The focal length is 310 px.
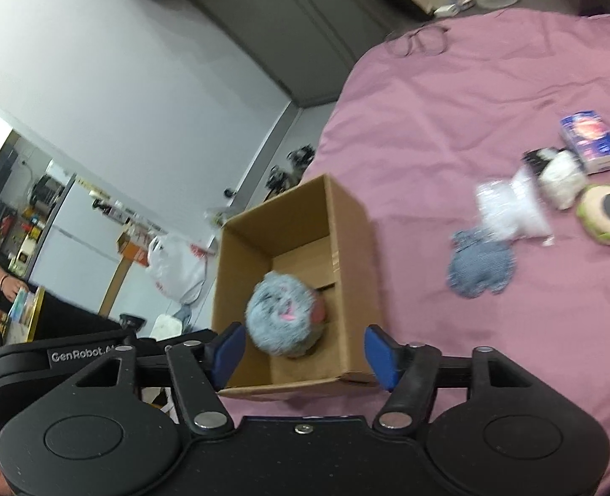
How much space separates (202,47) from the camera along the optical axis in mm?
1212

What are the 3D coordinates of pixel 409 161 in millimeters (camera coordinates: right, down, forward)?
(133, -111, 377)

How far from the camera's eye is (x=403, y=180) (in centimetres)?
37.1

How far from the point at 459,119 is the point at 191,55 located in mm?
1313

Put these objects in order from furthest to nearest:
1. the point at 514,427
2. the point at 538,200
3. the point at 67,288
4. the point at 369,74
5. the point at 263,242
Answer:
the point at 67,288 > the point at 369,74 > the point at 263,242 > the point at 538,200 > the point at 514,427

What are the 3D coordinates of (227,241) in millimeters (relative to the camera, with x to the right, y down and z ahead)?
(-94, -8, 377)

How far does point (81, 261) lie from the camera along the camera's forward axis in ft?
6.314

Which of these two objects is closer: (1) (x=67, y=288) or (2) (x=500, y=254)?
(2) (x=500, y=254)

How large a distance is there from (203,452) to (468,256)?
0.274m

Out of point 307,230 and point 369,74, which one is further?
point 369,74

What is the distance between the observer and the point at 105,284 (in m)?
2.077

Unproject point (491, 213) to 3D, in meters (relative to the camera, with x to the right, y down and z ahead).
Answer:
(0.174, -0.033, 0.257)

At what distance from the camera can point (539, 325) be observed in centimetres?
20.5

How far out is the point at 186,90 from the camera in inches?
47.44

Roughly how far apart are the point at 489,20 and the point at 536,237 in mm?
433

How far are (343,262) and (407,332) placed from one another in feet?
0.330

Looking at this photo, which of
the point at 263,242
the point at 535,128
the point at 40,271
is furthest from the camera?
the point at 40,271

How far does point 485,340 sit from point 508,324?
25mm

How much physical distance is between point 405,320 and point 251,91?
4.838ft

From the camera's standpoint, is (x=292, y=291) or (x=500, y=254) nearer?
(x=500, y=254)

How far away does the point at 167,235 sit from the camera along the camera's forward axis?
1.364m

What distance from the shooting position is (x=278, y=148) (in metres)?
1.578

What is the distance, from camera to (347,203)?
1.039 feet
